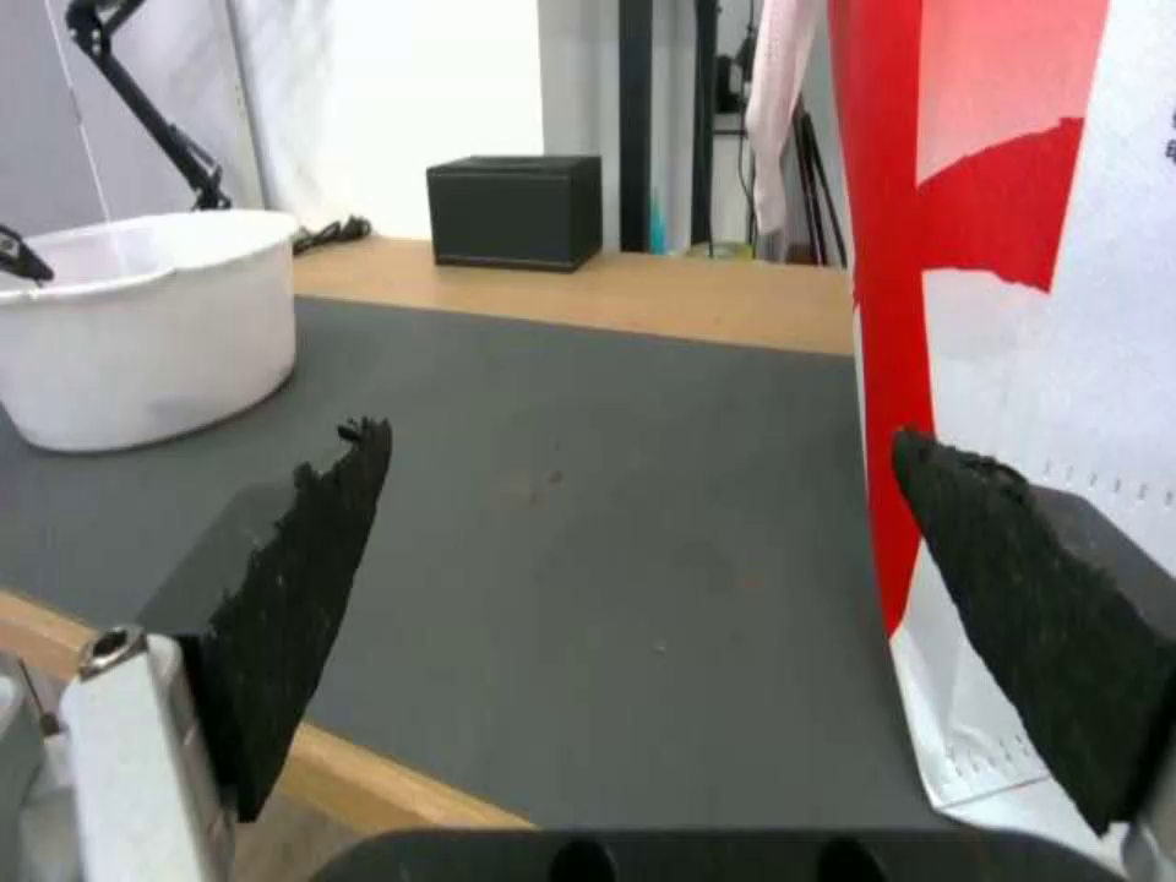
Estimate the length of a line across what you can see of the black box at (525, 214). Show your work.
Actual size: about 22.5 cm
Edge pixels: (430, 214), (600, 214)
Size in pixels = 600 - 430 = 170 px
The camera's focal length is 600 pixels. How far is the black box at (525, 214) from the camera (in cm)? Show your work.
Distance = focal length * actual size / size in pixels = 600 * 22.5 / 170 = 79.4 cm
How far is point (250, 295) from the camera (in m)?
0.44
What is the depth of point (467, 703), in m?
0.26
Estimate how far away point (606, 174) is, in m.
1.05
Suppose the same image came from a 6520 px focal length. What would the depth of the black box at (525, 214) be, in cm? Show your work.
Distance = focal length * actual size / size in pixels = 6520 * 22.5 / 170 = 862.9 cm
